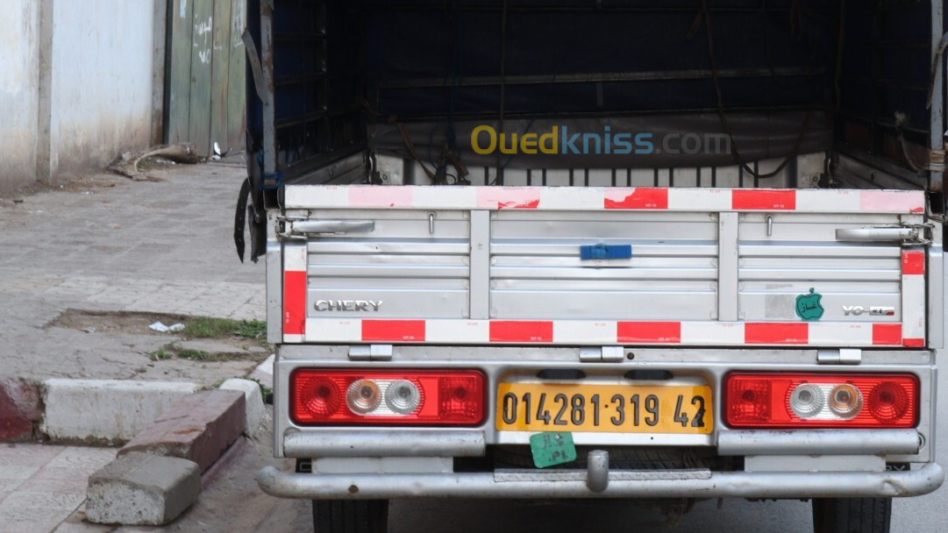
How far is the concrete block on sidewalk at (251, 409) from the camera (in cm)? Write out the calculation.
Edges: (226, 379), (255, 434)
Real size: about 25.9 cm
Size in pixels = sqrt((255 - 226)^2 + (434 - 379)^2) = 62 px
Focal length: about 1450 px
Depth = focal length * real size / size in pixels = 1450 * 25.9 / 62 = 605.7 cm
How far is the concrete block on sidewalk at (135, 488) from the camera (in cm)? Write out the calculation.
Edges: (87, 486), (199, 492)
Real size: about 36.8 cm
Size in pixels = sqrt((199 - 87)^2 + (492 - 486)^2) = 112 px
Depth = focal length * real size / size in pixels = 1450 * 36.8 / 112 = 476.4 cm
